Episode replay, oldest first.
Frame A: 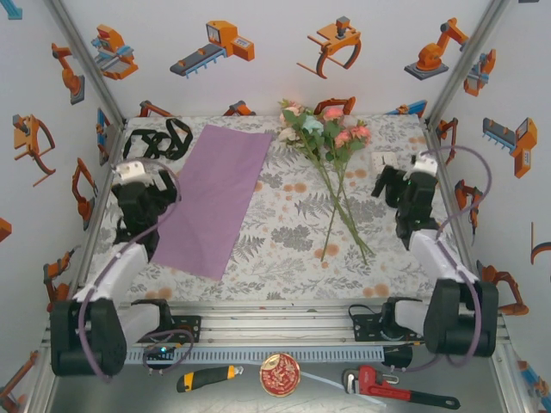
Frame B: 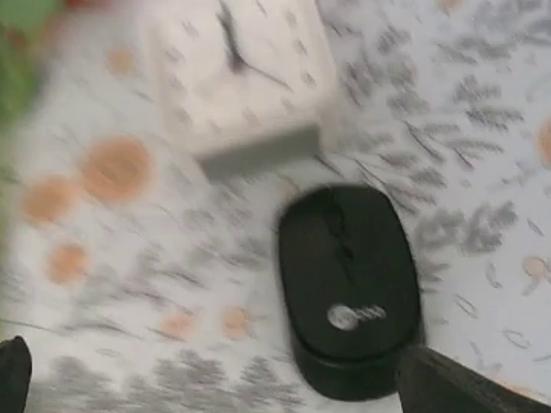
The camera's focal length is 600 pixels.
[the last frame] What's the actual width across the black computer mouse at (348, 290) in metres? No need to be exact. 0.06 m
